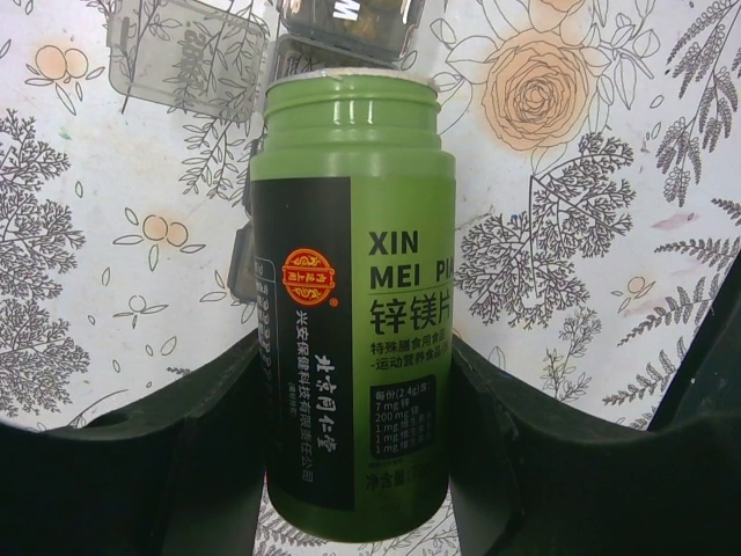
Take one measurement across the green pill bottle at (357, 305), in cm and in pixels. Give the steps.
Real size ≈ 4.4 cm
Opposite edges: (257, 305), (452, 305)
Apparent size = 452 − 257 = 195 px
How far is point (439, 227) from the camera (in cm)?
9.7
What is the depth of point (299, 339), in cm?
9.6
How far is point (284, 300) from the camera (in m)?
0.096
